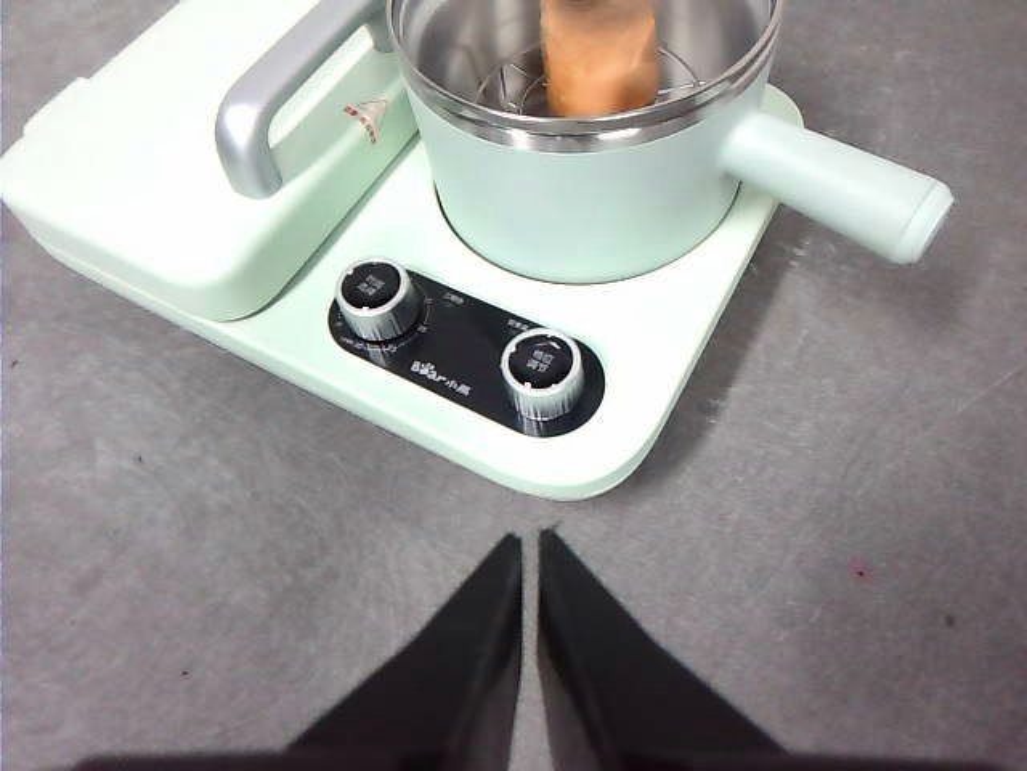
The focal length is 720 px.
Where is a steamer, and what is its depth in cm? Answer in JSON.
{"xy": [578, 199], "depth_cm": 28.6}
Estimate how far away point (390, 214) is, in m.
0.365
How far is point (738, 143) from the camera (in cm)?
28.4
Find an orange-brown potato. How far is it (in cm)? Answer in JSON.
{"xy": [597, 55], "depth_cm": 28.8}
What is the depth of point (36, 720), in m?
0.313
